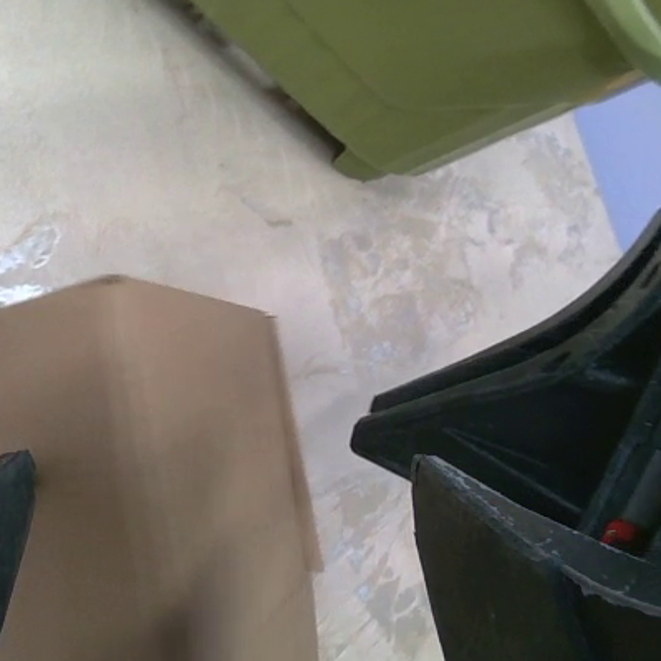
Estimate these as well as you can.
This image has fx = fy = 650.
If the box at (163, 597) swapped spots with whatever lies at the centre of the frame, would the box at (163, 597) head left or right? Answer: right
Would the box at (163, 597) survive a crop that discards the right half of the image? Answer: yes
